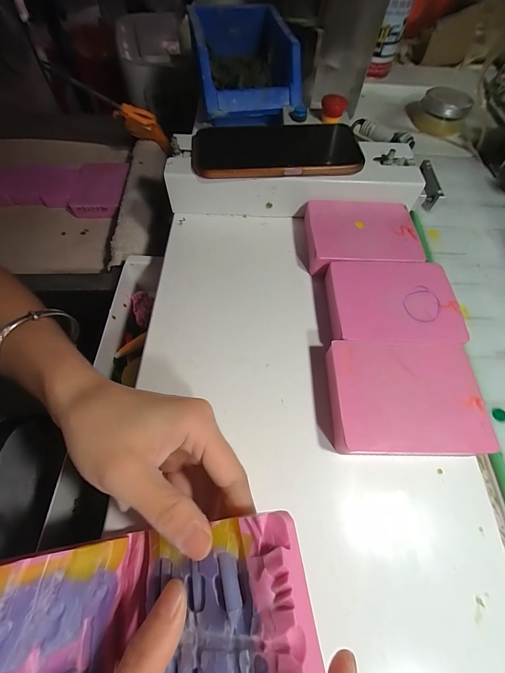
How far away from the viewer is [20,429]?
0.302 metres

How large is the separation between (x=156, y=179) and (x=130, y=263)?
19.2 cm

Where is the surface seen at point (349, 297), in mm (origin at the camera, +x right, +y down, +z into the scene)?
(80, -32, 241)

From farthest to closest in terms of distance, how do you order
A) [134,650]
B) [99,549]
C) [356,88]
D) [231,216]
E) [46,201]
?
[46,201]
[356,88]
[231,216]
[99,549]
[134,650]

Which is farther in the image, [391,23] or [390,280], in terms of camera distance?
[391,23]

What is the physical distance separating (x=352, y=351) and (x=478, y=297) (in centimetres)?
14.8

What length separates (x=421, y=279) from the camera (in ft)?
0.824

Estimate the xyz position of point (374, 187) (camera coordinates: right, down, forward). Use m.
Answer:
(0.120, -0.147, 0.286)

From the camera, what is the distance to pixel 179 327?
0.252m

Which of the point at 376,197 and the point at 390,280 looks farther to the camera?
the point at 376,197

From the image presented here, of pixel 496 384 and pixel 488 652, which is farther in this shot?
pixel 496 384

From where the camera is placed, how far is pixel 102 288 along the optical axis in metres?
0.354

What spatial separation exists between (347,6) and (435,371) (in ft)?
1.350

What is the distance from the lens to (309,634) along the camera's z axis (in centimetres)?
11.0

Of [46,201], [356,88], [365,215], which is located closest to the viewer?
[365,215]

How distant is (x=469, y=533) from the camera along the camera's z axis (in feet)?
0.621

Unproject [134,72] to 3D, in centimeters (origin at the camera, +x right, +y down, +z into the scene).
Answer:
(-25.8, -57.8, 63.9)

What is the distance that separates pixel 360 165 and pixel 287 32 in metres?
0.241

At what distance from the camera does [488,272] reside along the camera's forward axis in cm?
28.3

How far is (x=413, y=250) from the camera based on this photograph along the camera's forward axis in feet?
0.879

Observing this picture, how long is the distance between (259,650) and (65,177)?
0.633 meters

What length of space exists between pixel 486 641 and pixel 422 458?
0.096 meters

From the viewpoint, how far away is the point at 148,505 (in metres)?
0.135
